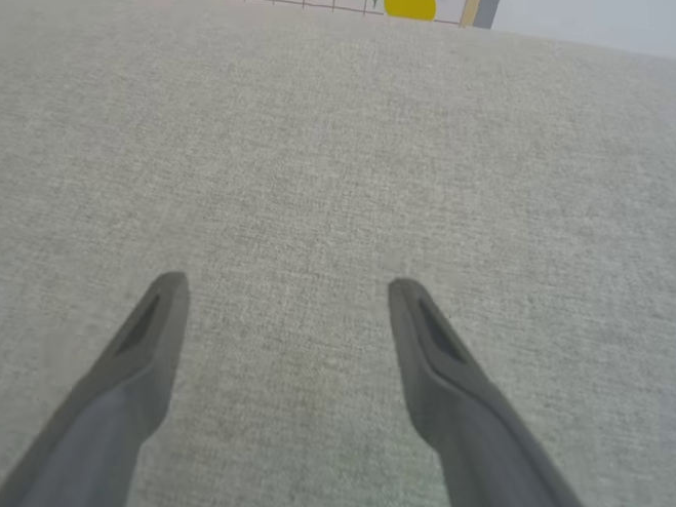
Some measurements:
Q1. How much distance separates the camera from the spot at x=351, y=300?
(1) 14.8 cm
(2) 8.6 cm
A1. (1)

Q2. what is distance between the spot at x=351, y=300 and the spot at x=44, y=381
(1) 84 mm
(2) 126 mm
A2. (1)

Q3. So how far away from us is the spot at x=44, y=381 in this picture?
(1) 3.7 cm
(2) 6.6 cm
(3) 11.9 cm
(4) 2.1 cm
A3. (3)

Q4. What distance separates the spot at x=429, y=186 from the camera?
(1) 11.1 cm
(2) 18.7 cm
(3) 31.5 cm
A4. (2)

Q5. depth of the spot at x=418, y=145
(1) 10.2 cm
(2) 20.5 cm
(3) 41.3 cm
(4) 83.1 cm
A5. (2)

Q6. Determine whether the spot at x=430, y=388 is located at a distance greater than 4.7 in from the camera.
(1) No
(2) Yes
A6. (1)

